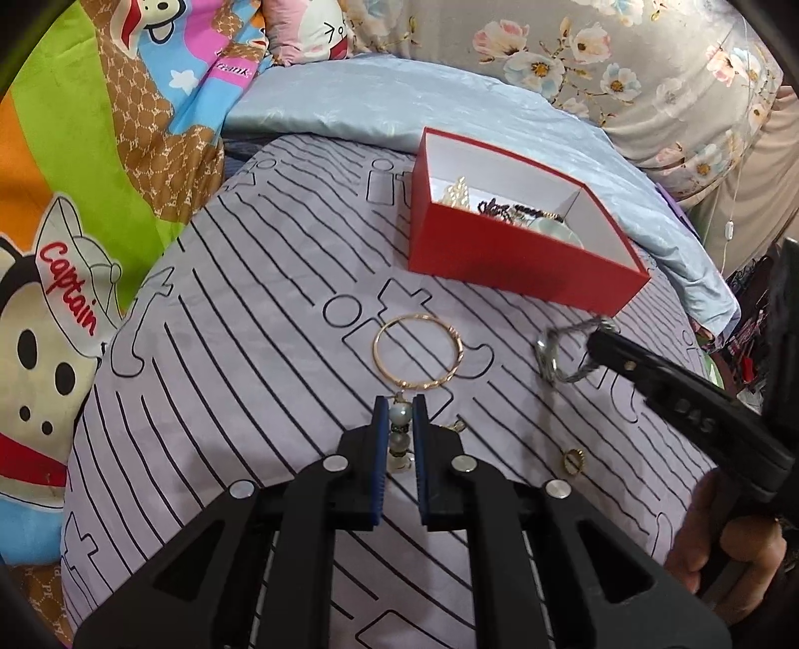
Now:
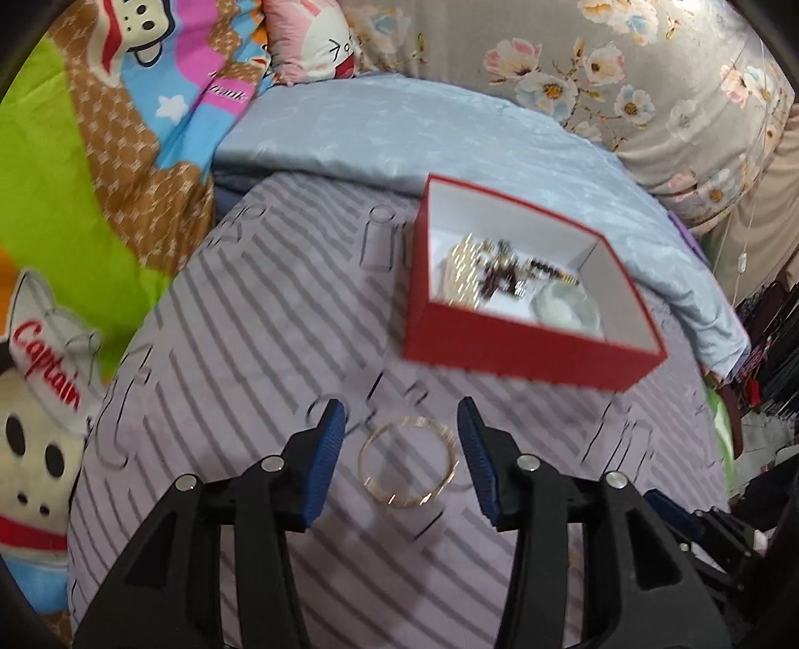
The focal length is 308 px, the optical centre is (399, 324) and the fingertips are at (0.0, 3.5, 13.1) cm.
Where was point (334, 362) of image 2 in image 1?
[346, 269]
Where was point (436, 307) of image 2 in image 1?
[438, 207]
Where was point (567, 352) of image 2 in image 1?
[556, 261]
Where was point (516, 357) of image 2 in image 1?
[510, 268]
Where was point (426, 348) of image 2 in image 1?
[429, 257]
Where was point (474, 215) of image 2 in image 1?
[467, 163]
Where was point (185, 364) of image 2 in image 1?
[207, 278]
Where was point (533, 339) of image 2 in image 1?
[526, 243]
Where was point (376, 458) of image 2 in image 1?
[389, 345]
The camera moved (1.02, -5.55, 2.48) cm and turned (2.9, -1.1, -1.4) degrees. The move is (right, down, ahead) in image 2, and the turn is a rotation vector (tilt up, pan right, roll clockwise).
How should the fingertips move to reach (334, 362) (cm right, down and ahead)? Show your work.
Match in image 1: (346, 269)
Lens distortion: small
Corrected for the turn = (346, 269) rotated by (-2.9, 1.1, 1.4) degrees = (354, 284)
Parallax in y = 284 - 362 = -78 px
Pixels from centre = 284 - 324 = -40 px
Depth = (focal length * move down - pixels from centre * move ahead) / parallax = (308 * (-5.55) - (-40) * 2.48) / (-78) = (-1709.4 - (-99.2)) / (-78) = -1610.2 / (-78) = 20.6 cm
Right of the camera = (x - centre x) * depth / focal length = (334 - 399) * 20.6 / 308 = -4.3 cm
Down from the camera = (y - centre y) * depth / focal length = (362 - 324) * 20.6 / 308 = 2.5 cm
Offset = (right, down, depth) - fingertips = (-4.3, 2.5, 20.6) - (0.0, 3.5, 13.1) = (-4.3, -1.0, 7.5) cm
Between the fingers? no
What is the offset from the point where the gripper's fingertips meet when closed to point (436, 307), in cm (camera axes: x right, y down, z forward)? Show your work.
Match in image 1: (438, 207)
Lens distortion: too large to triangulate
Depth by eye ~ 16.7 cm
Right of the camera = (x - centre x) * depth / focal length = (436 - 399) * 16.7 / 308 = 2.0 cm
Down from the camera = (y - centre y) * depth / focal length = (307 - 324) * 16.7 / 308 = -0.9 cm
Offset = (right, down, depth) - fingertips = (2.0, -0.9, 16.7) - (0.0, 3.5, 13.1) = (2.0, -4.4, 3.6) cm
Between the fingers? no
